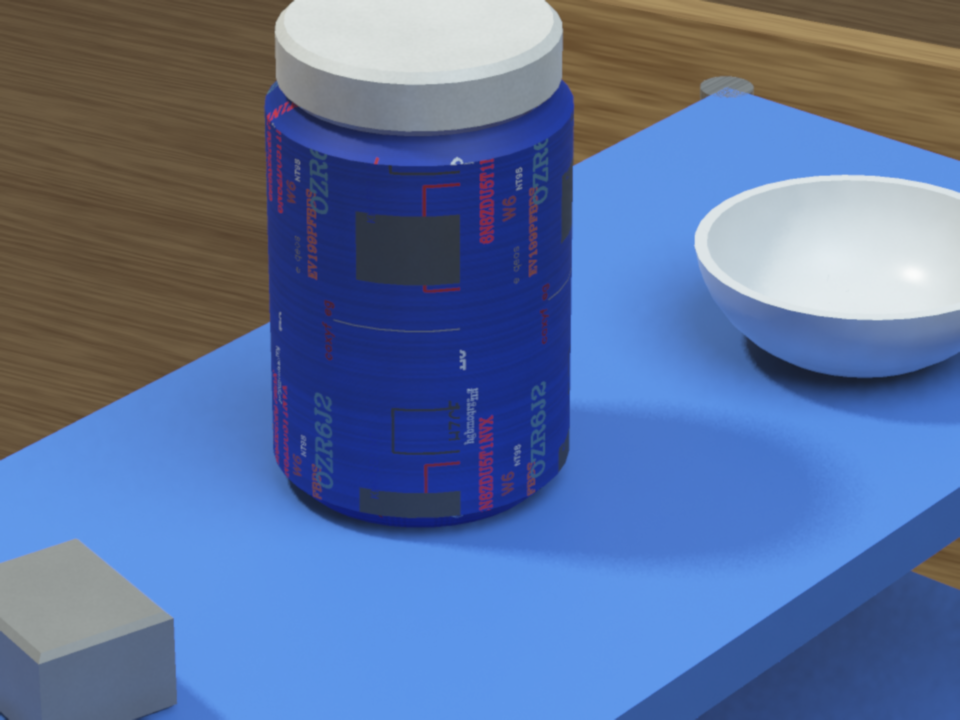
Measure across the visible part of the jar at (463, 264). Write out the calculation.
Physical span ~ 6.8 cm
Endpoints: (269, 264), (571, 264)
Span in the image = 571 - 269 = 302 px
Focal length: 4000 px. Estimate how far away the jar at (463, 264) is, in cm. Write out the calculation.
Depth = focal length * physical span / span in the image = 4000 * 6.8 / 302 = 90.1 cm
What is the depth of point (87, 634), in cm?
82.3
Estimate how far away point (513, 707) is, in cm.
84.2
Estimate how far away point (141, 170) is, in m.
3.93
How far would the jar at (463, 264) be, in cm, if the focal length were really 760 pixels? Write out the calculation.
Depth = focal length * physical span / span in the image = 760 * 6.8 / 302 = 17.1 cm
